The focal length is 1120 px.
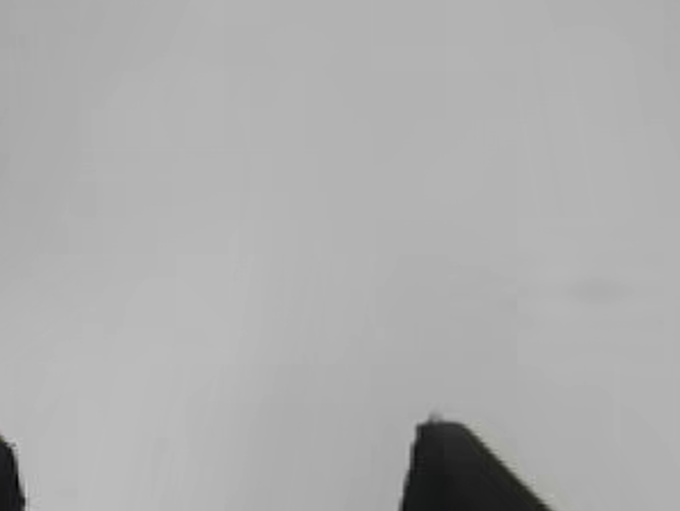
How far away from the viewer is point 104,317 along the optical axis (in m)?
0.404

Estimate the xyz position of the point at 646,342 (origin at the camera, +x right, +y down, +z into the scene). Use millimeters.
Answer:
(109, 32, 418)

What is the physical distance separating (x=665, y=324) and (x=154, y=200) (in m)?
0.195

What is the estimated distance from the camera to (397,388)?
39.9 cm

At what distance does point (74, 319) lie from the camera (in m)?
0.403

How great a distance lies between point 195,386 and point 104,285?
5.5 cm

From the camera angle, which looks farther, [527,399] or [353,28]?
[353,28]

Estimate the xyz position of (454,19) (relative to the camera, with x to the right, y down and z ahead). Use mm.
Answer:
(49, -102, 500)

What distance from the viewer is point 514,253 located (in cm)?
43.5

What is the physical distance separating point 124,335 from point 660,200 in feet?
0.703

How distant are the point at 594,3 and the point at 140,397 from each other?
0.887ft

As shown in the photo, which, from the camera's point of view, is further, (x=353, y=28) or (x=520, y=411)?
(x=353, y=28)

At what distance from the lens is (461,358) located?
0.408m

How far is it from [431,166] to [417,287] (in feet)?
0.189

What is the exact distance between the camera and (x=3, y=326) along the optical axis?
0.399 meters

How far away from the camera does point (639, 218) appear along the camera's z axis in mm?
448

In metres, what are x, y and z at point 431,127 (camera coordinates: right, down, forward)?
(0.037, -0.052, 0.465)

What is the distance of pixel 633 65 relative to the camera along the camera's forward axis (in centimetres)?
49.3

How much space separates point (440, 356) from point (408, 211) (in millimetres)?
64

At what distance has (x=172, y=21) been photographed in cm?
48.7
